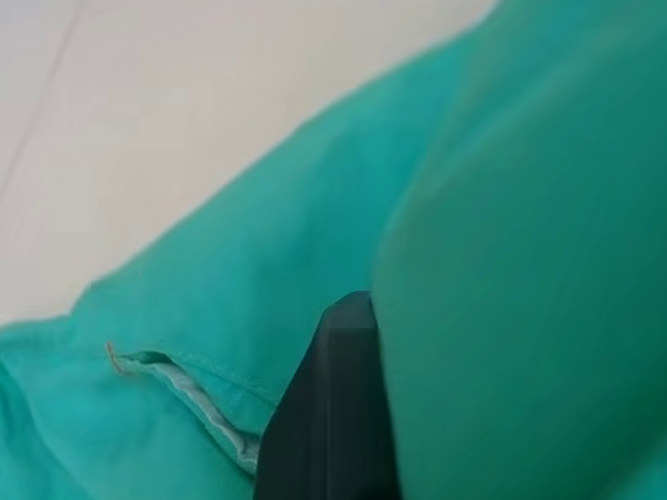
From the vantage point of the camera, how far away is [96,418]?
140 millimetres

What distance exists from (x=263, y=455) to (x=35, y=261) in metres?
0.17

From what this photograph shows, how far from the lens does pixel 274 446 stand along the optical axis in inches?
2.74

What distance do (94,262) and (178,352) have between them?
9.0 cm

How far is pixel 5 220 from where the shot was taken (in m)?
0.23

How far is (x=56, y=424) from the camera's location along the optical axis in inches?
5.79

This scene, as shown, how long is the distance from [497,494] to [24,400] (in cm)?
13.7

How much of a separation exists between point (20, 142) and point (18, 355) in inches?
4.67

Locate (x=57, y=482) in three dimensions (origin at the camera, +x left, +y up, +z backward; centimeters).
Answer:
(7.1, -6.0, -14.8)

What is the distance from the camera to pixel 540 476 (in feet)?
0.29

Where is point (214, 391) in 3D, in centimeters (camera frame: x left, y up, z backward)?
(2.4, -2.9, -11.9)

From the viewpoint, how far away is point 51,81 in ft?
0.86

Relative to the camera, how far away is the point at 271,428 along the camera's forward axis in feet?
0.23

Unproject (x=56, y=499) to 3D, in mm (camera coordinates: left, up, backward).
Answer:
(71, -63, -147)

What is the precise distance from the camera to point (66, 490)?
5.77 inches

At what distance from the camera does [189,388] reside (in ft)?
0.40
